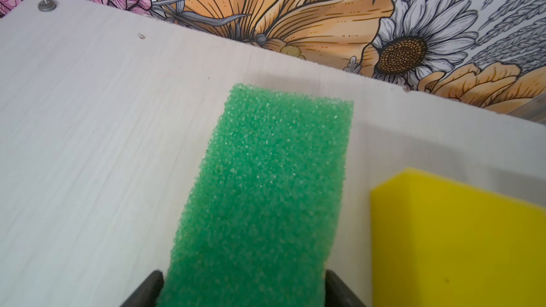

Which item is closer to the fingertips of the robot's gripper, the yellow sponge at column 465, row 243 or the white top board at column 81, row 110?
yellow sponge
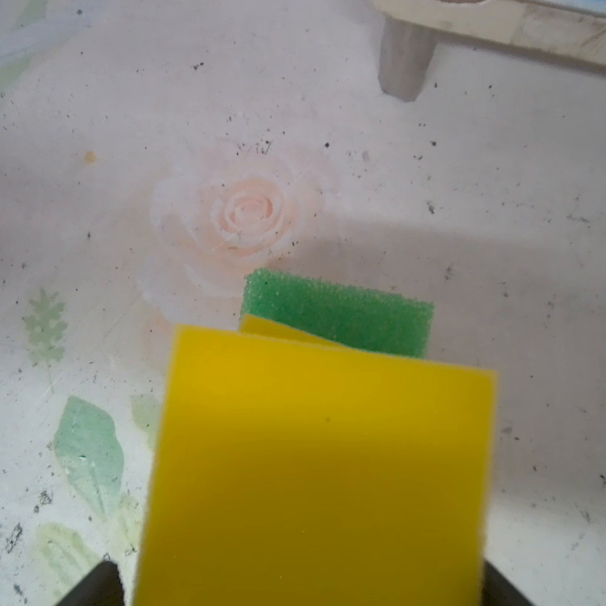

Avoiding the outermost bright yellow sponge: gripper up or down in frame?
down
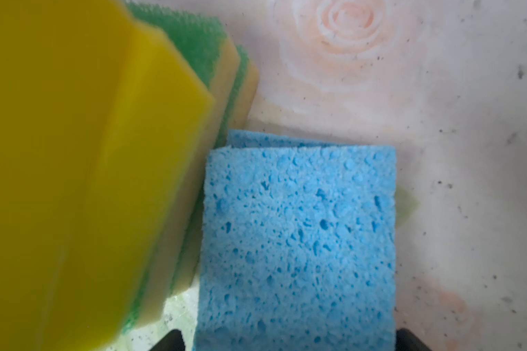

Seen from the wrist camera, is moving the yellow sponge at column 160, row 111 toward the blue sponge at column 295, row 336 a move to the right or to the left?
right
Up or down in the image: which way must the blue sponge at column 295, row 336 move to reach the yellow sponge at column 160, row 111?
up
